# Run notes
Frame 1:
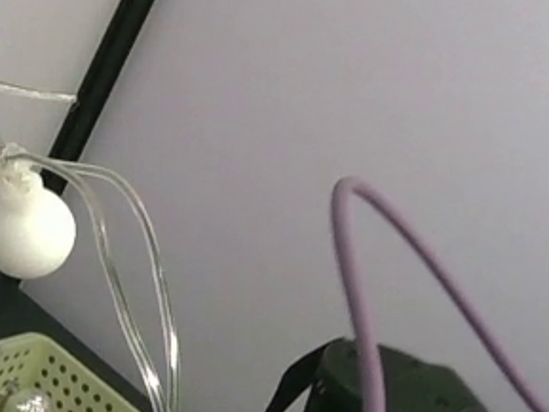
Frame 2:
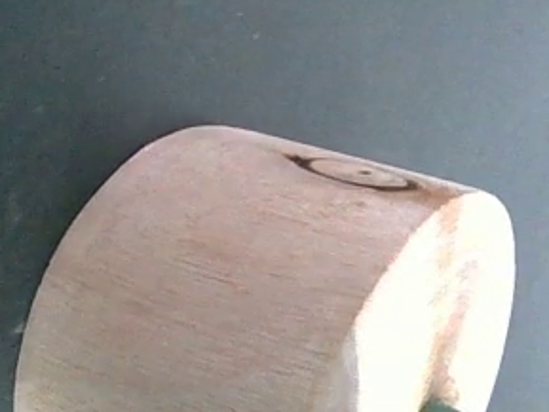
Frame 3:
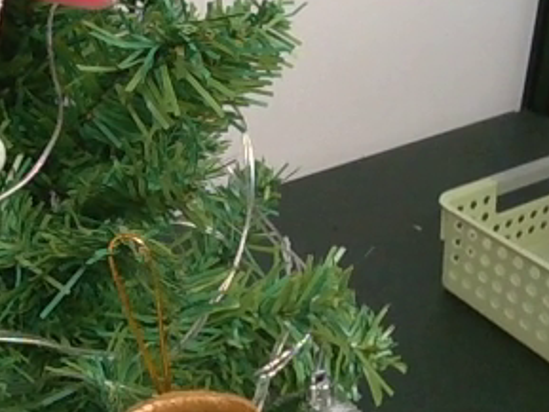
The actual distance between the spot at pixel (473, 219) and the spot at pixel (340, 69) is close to 10.5in.
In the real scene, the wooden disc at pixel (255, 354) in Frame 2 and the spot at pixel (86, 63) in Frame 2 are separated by 1.9in, point to point.
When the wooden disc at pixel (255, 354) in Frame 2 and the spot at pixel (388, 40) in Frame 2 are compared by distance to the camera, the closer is the wooden disc at pixel (255, 354) in Frame 2.
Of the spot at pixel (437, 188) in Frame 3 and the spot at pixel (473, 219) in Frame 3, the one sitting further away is the spot at pixel (437, 188) in Frame 3.
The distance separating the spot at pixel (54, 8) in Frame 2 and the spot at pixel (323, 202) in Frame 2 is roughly 1.9in.
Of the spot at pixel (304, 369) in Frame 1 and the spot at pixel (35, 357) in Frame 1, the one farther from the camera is the spot at pixel (35, 357) in Frame 1.
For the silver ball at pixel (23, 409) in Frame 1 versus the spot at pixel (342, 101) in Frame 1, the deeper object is the spot at pixel (342, 101) in Frame 1.
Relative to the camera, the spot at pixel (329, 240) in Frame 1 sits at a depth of 33.4in.
